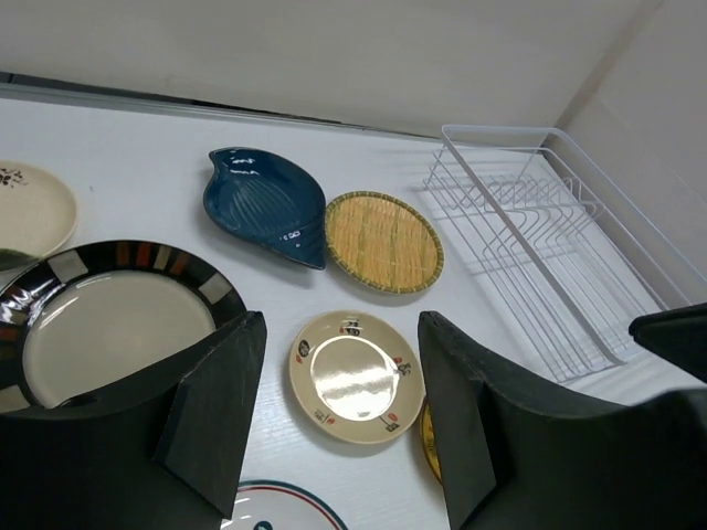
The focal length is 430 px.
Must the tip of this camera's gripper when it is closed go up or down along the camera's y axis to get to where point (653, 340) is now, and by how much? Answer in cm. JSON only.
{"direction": "down", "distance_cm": 2.6}

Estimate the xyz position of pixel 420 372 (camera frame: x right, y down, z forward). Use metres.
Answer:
(0.072, 0.115, 0.489)

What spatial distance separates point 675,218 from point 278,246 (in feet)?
2.420

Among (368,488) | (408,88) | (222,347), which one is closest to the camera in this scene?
(222,347)

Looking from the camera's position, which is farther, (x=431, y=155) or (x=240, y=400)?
(x=431, y=155)

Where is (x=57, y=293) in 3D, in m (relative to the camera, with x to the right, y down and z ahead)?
(-0.277, 0.020, 0.397)

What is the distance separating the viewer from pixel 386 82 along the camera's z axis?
2.456 feet

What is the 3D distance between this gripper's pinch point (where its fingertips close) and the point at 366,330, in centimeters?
36.0

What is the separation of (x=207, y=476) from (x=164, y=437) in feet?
0.085

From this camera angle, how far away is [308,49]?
25.90 inches

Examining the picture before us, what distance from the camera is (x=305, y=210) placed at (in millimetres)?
563

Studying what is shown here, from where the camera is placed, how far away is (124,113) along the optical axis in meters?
0.591

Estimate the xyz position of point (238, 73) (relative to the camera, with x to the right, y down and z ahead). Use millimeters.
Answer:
(-181, -301, 653)

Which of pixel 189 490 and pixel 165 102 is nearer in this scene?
pixel 189 490

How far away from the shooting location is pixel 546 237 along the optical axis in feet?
2.530

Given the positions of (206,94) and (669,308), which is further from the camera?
(669,308)

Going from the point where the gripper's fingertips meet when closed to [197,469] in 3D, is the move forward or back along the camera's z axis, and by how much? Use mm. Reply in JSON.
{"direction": "back", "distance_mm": 63}

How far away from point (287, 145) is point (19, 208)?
0.359m

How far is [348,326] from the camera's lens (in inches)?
19.67

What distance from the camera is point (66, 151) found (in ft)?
1.693

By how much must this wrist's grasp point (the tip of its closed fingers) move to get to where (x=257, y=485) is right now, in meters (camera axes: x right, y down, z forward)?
(-0.078, 0.166, 0.216)

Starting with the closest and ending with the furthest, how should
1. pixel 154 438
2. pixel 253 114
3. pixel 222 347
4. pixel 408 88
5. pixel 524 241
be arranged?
pixel 154 438, pixel 222 347, pixel 524 241, pixel 253 114, pixel 408 88

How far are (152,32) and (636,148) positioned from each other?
870 millimetres

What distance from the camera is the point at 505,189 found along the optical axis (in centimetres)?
82.4

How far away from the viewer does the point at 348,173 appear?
68.2 centimetres

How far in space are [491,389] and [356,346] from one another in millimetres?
419

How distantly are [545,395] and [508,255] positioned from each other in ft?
2.179
